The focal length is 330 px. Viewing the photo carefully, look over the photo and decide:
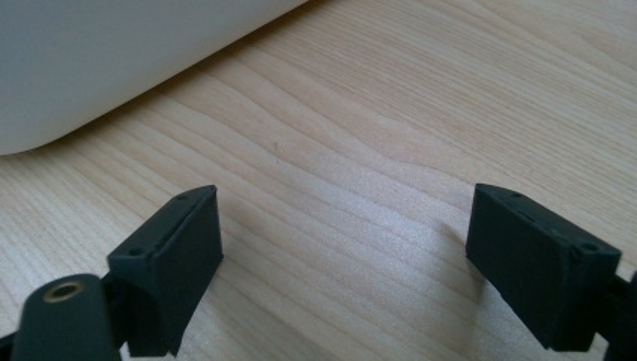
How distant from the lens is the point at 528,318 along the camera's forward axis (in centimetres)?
6.7

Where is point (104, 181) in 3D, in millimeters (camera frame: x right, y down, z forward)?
(-75, 0, 114)

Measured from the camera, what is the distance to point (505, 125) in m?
0.129

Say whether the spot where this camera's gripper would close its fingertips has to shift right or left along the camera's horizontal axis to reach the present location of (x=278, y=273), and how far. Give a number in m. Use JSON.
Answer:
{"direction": "left", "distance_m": 0.021}

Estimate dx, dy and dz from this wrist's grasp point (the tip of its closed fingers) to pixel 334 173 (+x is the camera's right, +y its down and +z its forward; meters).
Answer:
(-0.003, -0.009, 0.005)

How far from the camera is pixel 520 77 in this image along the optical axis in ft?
0.463

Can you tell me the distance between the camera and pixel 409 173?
118mm

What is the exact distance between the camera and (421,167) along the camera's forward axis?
0.119m

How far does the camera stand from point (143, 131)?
125 mm

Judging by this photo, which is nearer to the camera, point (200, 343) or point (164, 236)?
point (164, 236)

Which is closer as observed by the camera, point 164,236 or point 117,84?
point 164,236

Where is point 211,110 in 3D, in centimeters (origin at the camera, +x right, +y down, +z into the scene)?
(-4.2, -2.8, 13.0)

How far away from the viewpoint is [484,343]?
0.092 meters

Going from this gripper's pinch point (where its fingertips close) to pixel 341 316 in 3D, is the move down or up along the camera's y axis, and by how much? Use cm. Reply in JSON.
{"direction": "down", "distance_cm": 3.3}

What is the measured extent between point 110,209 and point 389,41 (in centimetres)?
13.3

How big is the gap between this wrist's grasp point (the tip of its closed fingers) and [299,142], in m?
0.028

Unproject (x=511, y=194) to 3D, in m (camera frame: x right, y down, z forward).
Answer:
(0.047, 0.004, 0.079)

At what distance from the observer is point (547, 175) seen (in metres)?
0.118

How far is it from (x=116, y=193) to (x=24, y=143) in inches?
1.31

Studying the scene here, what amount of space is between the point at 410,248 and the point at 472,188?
1.30 inches

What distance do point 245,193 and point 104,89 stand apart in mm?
61

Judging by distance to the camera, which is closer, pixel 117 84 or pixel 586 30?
pixel 117 84

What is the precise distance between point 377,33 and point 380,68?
23mm

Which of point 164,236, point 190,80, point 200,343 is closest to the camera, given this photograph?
point 164,236

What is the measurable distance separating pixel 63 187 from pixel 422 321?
126 mm

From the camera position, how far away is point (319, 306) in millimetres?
96

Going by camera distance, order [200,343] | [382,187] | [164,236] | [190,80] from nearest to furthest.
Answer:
1. [164,236]
2. [200,343]
3. [382,187]
4. [190,80]
